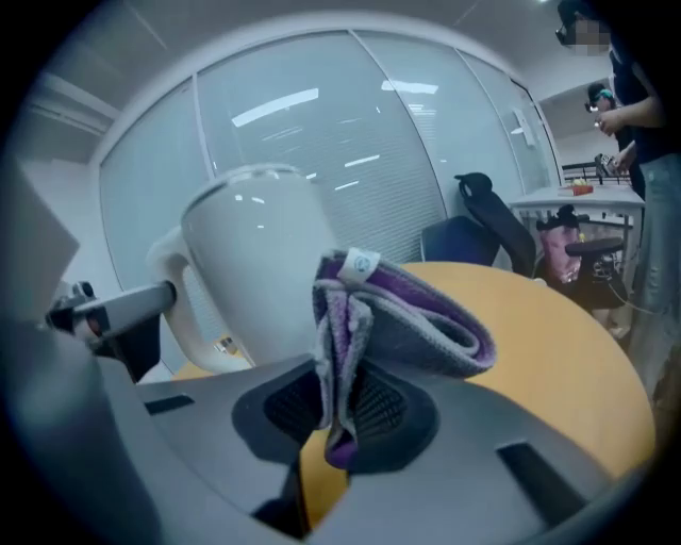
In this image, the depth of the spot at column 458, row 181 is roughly 76.3 centimeters.
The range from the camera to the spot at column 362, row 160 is 68.3 centimeters.
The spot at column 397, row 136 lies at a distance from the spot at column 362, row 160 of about 26.0 centimeters.
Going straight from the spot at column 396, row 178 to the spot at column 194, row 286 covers 119.6 centimeters.
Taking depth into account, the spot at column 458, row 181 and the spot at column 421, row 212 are 34.8 centimeters apart.
